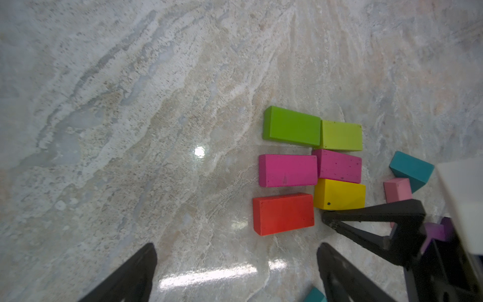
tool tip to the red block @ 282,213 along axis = 0.056 m
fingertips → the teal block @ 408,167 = 0.268 m
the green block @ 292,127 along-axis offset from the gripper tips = 0.098 m
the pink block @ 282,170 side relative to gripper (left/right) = right
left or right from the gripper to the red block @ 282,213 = right
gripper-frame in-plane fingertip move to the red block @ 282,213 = 0.042 m right; 0.031 m down
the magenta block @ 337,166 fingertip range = 0.146 m
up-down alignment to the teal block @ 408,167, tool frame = 0.030 m down
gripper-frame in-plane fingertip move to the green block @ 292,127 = 0.055 m right; 0.034 m up
